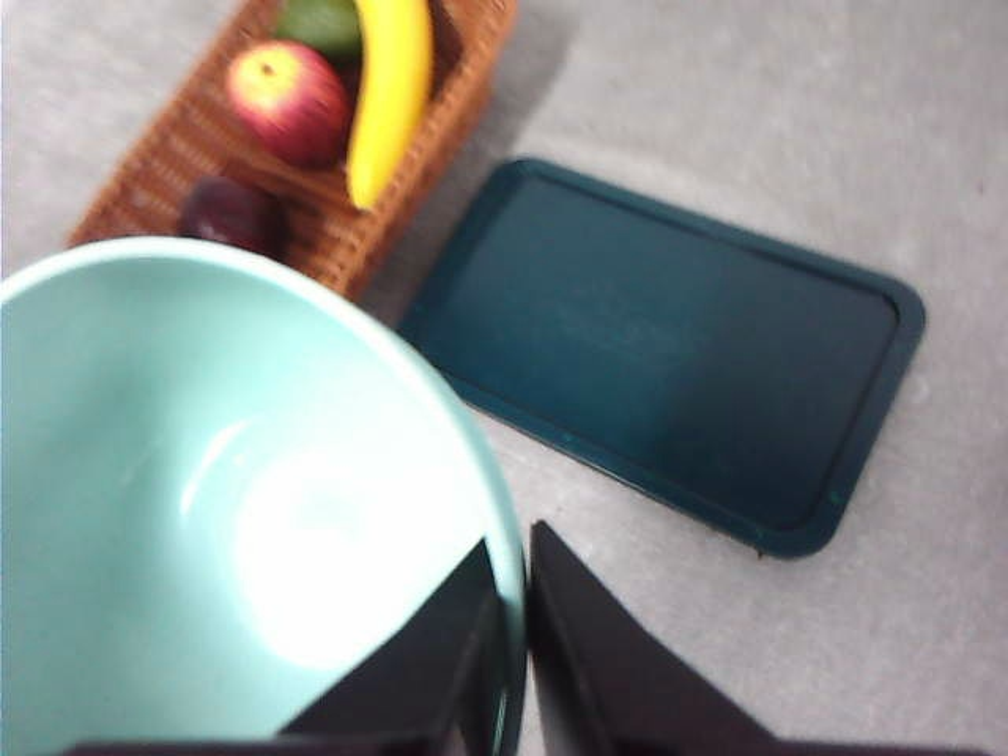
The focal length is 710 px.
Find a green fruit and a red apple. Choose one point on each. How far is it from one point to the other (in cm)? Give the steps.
Green fruit: at (323, 24), depth ≈ 45.3 cm
Red apple: at (287, 103), depth ≈ 43.5 cm
Difference across the image ≈ 5.9 cm
Depth difference = 45.3 - 43.5 = 1.8 cm
Total distance = sqrt(difference across the image^2 + depth difference^2) = sqrt(5.9^2 + 1.8^2) = 6.2 cm
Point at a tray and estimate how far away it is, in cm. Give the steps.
Position in the image: (678, 348)
Edges: (454, 231), (876, 439)
Apparent size = sqrt((876 - 454)^2 + (439 - 231)^2) = 470 px
Actual size ≈ 27.0 cm
Depth = focal length * actual size / apparent size = 710 * 27.0 / 470 = 40.8 cm
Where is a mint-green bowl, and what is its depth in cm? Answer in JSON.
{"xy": [222, 504], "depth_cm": 15.9}
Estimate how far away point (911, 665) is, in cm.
32.3
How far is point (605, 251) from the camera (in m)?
0.428
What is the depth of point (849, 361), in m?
0.372
